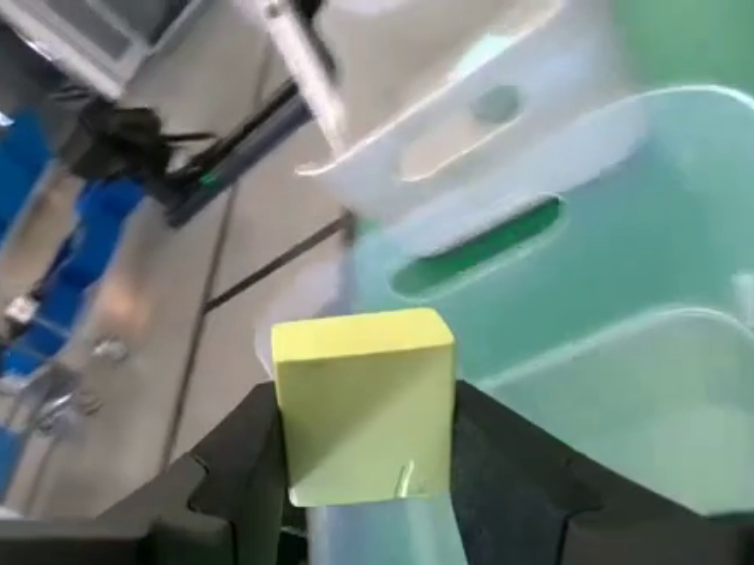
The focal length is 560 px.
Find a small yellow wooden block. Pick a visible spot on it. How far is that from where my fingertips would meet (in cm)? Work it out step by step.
Where the fingertips would meet: at (354, 405), depth: about 10.9 cm
Small yellow wooden block: at (364, 365), depth: about 9.1 cm
Forward = object depth - fingertip depth = 9.1 - 10.9 = -1.8 cm
Right of the fingertips: about 0.0 cm
Down from the fingertips: about -1.0 cm
Total distance = sqrt(forward^2 + right^2 + down^2) = sqrt((-1.8)^2 + 0.0^2 + (-1.0)^2) = 2.1 cm
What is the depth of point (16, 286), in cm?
313.8
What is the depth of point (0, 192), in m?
2.83
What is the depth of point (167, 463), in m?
2.04
